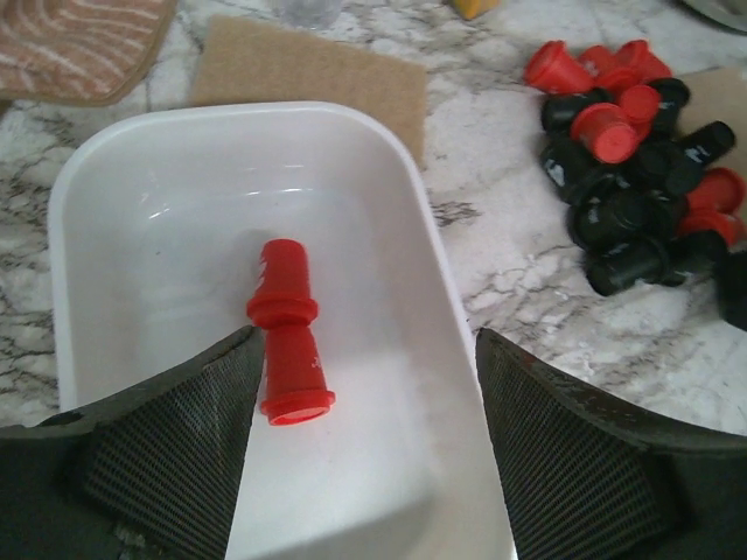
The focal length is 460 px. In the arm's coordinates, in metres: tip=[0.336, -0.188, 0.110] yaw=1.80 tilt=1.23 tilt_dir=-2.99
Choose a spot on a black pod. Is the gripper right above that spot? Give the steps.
Black pod: pixel (714, 139)
Where the gripper would land: (324, 371)
Error right in the image ≈ 0.269 m
Error up in the image ≈ 0.169 m
Image right, in the arm's axes = (cos(yaw), sin(yaw)) = (cos(1.80), sin(1.80)) = (-0.227, 0.974)
Image up, in the arm's axes = (-sin(yaw), cos(yaw)) = (-0.974, -0.227)
Move = error right × image right + error up × image up = 0.269 × (-0.227, 0.974) + 0.169 × (-0.974, -0.227) = (-0.226, 0.224) m
Goal = tip + move = (0.336, -0.188) + (-0.226, 0.224) = (0.110, 0.036) m
Distance to move = √((-0.226)² + 0.224²) = 0.318 m
Lined up (within 0.02 m)? 0.318 ≥ 0.02, so no
